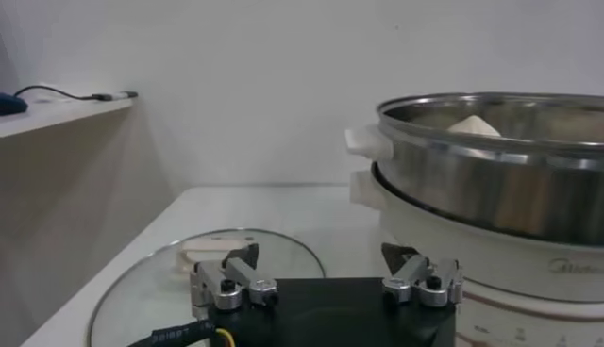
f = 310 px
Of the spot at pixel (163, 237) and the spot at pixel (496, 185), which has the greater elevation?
The spot at pixel (496, 185)
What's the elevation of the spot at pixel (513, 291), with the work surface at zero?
0.096 metres
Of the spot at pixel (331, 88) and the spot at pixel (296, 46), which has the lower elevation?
The spot at pixel (331, 88)
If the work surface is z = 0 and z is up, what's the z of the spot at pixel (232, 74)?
0.251 metres
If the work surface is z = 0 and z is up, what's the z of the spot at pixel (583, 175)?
0.205 metres
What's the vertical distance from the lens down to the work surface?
0.285 metres
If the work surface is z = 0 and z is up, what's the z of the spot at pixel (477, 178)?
0.193 metres
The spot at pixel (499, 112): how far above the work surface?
0.203 metres
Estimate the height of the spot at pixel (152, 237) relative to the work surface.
0.000 metres
